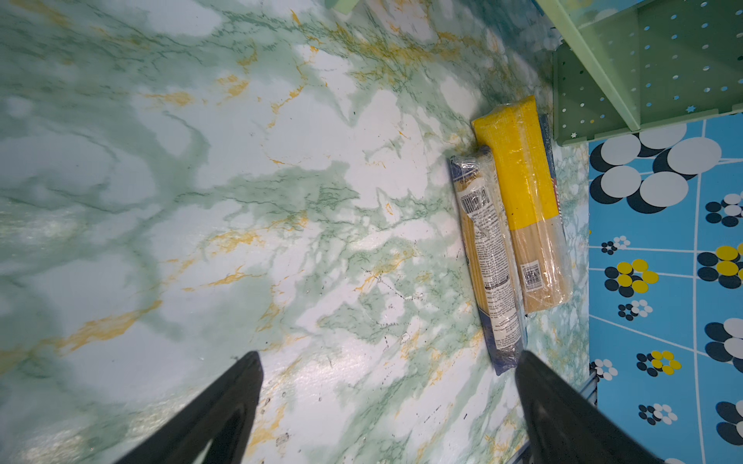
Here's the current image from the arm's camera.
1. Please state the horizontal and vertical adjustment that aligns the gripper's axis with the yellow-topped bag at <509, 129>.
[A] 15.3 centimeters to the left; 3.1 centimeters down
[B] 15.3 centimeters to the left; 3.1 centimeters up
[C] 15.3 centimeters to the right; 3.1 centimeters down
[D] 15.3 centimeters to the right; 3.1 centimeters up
D
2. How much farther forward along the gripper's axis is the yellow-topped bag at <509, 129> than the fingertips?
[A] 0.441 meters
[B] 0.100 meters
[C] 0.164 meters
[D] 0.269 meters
D
